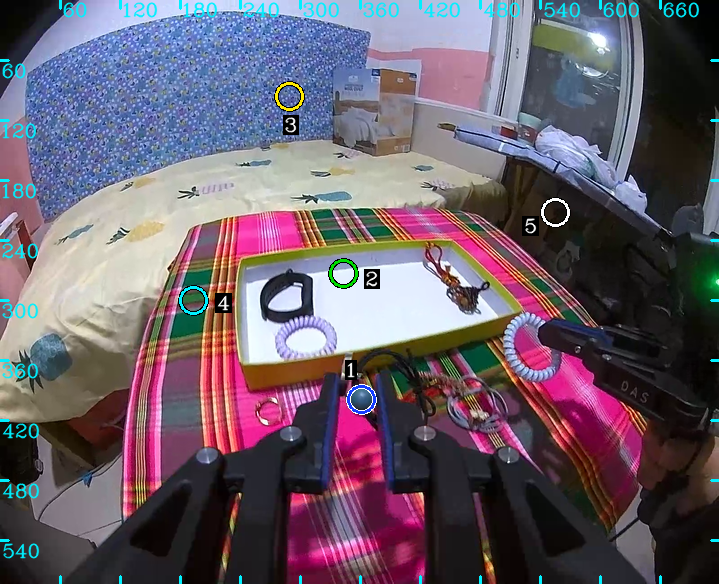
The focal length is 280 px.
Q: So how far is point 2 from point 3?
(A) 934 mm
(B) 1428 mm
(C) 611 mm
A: B
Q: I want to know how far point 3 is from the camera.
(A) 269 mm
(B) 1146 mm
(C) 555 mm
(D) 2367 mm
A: B
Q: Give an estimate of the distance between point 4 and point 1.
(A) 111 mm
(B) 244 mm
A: B
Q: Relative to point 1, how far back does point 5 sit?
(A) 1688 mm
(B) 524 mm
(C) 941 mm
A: C
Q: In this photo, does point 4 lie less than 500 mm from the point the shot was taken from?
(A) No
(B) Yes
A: B
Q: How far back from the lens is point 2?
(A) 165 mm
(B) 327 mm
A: B
